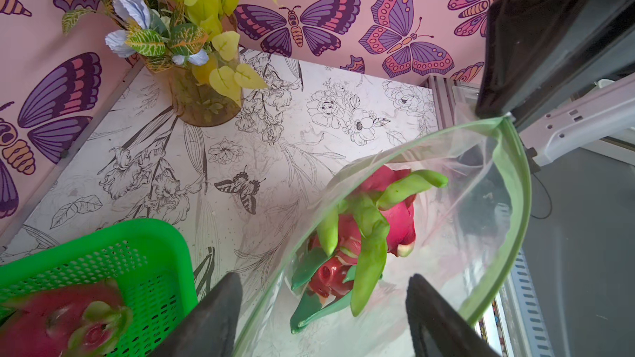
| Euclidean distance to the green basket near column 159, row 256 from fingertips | 0.336 metres |
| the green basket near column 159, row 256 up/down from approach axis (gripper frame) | 0.179 metres down |
